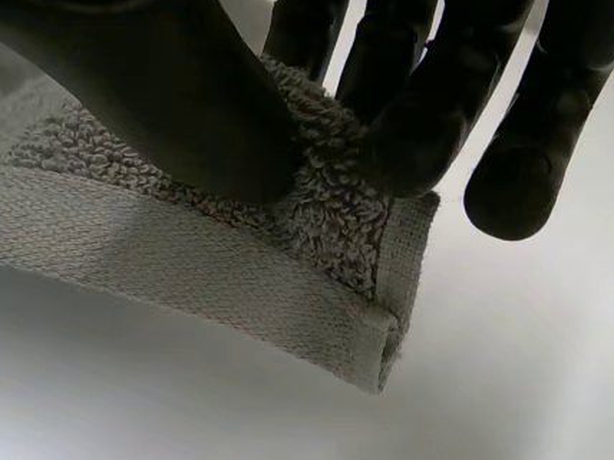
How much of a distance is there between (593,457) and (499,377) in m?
0.047

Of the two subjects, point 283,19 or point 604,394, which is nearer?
point 283,19

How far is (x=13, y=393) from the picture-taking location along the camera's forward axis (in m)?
0.195

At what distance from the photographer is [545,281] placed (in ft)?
0.935

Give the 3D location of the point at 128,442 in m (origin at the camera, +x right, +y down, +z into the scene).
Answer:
(-0.061, 0.073, 0.193)

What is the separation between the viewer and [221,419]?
8.03 inches

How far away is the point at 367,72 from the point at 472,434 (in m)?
0.151

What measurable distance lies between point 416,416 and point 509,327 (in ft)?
0.232

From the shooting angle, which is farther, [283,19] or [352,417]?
[352,417]

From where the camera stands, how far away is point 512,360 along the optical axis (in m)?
0.246

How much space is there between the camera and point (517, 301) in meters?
0.272

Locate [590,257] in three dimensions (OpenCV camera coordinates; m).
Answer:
(0.159, 0.015, 0.310)

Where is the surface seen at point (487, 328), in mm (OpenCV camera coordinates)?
(83, 46, 257)

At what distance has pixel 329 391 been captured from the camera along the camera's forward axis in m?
0.221

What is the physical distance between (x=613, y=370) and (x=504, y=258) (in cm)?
7.4

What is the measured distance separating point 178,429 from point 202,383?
0.019 m

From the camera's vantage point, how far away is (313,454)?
203 millimetres

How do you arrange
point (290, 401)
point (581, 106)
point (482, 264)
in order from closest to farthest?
point (581, 106) < point (290, 401) < point (482, 264)

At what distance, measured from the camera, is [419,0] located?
13.8cm

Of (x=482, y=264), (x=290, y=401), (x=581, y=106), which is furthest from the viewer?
(x=482, y=264)

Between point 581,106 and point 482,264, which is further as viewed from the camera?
point 482,264

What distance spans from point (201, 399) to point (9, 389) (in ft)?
0.214

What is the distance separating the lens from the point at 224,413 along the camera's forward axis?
205mm
